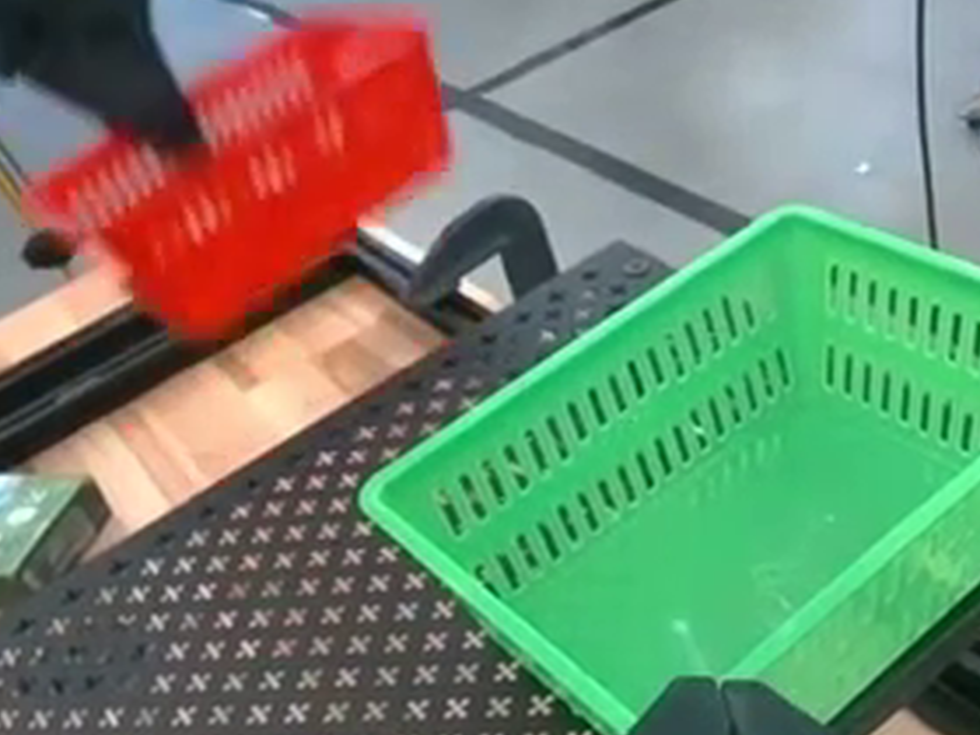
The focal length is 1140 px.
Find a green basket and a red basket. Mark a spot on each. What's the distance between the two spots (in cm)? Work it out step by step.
Green basket: at (726, 502), depth ≈ 32.3 cm
Red basket: at (222, 222), depth ≈ 47.0 cm
Offset in the image plane ≈ 23.0 cm
Depth offset = 47.0 - 32.3 = 14.7 cm
Total distance = sqrt(offset in the image plane^2 + depth offset^2) = sqrt(23.0^2 + 14.7^2) = 27.3 cm
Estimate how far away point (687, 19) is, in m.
3.098
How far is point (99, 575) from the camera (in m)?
0.355
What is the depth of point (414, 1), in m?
3.597
